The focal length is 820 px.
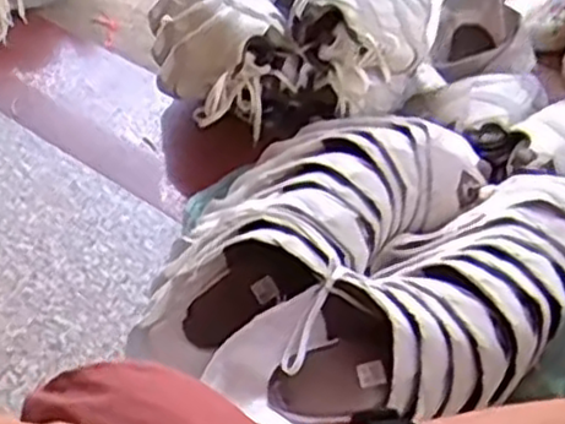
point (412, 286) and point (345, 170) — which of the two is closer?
point (412, 286)

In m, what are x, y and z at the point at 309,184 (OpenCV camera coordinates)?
(0.031, -0.033, 0.990)

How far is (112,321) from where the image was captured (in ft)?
3.312

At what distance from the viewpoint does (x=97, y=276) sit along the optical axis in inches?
41.55

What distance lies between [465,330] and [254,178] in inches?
13.64

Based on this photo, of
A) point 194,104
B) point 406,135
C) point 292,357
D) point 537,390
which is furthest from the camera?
point 194,104

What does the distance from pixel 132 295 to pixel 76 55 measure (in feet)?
1.826

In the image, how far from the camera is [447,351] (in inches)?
32.82

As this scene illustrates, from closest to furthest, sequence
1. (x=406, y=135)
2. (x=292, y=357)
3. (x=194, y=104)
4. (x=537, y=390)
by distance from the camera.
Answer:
(x=292, y=357) < (x=537, y=390) < (x=406, y=135) < (x=194, y=104)

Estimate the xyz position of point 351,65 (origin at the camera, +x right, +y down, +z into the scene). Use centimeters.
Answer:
(9.7, -21.0, 118.5)

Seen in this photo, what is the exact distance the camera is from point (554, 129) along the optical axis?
119.7cm

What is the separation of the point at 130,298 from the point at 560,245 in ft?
1.710

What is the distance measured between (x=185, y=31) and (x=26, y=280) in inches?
16.16

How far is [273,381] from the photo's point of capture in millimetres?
870

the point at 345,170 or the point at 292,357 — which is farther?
the point at 345,170

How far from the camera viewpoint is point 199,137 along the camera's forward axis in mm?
1274

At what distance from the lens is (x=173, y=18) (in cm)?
117.3

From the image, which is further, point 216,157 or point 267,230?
point 216,157

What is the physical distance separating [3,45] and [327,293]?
854 mm

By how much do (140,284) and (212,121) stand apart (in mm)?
301

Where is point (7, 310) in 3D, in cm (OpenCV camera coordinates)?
(-34.6, 12.5, 100.7)

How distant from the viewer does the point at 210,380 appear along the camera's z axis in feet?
2.851

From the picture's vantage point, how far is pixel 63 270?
1060 millimetres
